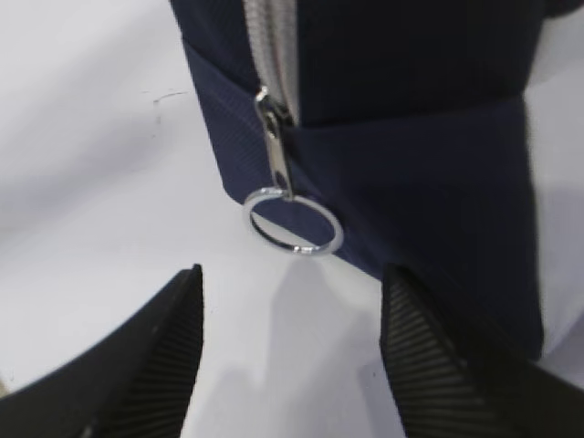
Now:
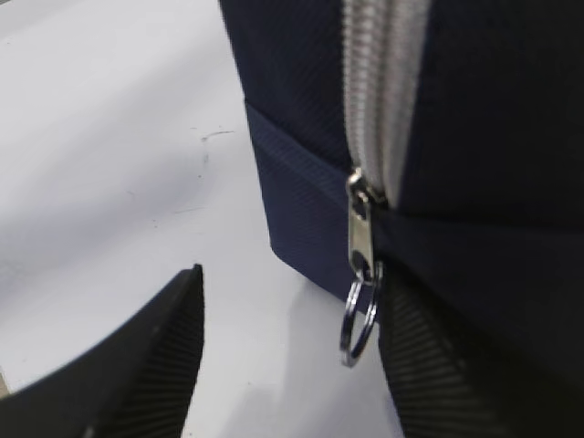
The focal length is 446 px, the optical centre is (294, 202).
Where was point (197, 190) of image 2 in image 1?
[152, 149]
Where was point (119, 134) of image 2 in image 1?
[70, 103]
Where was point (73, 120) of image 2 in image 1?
[23, 94]
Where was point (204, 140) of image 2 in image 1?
[156, 102]
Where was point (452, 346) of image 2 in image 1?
on the gripper
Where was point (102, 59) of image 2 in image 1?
[48, 33]
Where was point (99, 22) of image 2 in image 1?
out of view
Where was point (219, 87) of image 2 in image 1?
[167, 51]
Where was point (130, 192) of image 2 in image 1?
[86, 156]
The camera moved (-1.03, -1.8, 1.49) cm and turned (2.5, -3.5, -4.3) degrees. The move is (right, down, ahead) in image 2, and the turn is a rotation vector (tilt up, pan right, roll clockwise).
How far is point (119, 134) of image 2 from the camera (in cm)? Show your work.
In image 1: (70, 103)
Lens distortion: small
Corrected for the turn = (70, 103) rotated by (-2.5, 3.5, 4.3) degrees = (112, 111)
Disparity in y = 111 - 134 = -23 px
Pixels from centre = 111 - 202 = -91 px
Depth = (focal length * move down - pixels from centre * move ahead) / disparity = (446 * (-1.8) - (-91) * 1.49) / (-23) = (-802.8 - (-135.59)) / (-23) = -667.21 / (-23) = 29.0 cm
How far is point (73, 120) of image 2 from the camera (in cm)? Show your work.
In image 1: (23, 94)
Lens distortion: small
Corrected for the turn = (23, 94) rotated by (-2.5, 3.5, 4.3) degrees = (69, 100)
Disparity in y = 100 - 120 = -20 px
Pixels from centre = 100 - 202 = -102 px
Depth = (focal length * move down - pixels from centre * move ahead) / disparity = (446 * (-1.8) - (-102) * 1.49) / (-20) = (-802.8 - (-151.98)) / (-20) = -650.82 / (-20) = 32.5 cm
